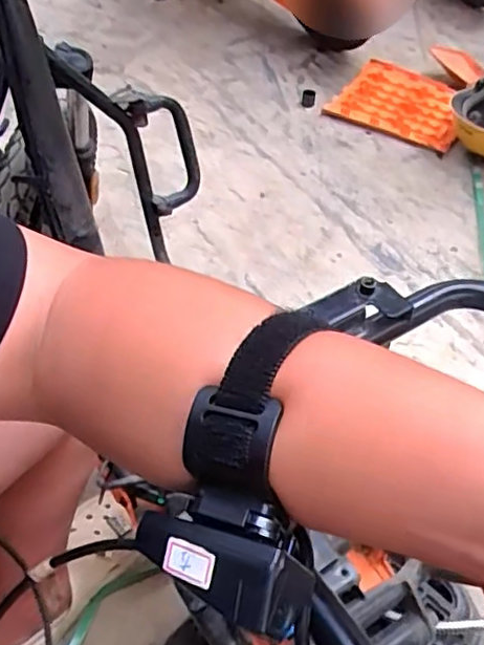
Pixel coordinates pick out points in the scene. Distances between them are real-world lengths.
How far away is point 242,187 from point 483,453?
1.242 metres

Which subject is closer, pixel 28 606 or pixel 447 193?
pixel 28 606

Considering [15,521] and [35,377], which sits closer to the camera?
[35,377]

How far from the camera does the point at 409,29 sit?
172.1 cm

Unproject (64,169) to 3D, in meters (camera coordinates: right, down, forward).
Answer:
(-0.204, -0.175, 0.724)

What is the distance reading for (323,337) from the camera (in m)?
0.246

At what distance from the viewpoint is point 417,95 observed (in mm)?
1607

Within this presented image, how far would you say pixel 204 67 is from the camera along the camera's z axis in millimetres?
1631

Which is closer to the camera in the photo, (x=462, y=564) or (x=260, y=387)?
(x=462, y=564)

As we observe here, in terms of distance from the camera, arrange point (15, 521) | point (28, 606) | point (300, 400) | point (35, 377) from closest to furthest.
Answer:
point (300, 400), point (35, 377), point (15, 521), point (28, 606)

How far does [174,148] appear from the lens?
1386mm

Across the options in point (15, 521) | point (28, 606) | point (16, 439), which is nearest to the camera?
point (16, 439)

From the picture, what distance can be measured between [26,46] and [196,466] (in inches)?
22.63

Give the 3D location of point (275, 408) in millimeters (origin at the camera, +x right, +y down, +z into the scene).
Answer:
(12, 32, 231)

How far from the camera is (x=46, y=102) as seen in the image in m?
0.693

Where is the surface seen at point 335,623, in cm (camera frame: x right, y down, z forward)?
(3.8, 12.1, 25.0)

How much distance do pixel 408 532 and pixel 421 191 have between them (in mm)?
1324

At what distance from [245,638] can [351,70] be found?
1.486 m

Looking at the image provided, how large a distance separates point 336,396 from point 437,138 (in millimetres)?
1417

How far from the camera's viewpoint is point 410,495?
0.666 ft

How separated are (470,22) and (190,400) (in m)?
1.964

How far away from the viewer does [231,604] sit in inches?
8.90

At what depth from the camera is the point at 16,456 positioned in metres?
0.540
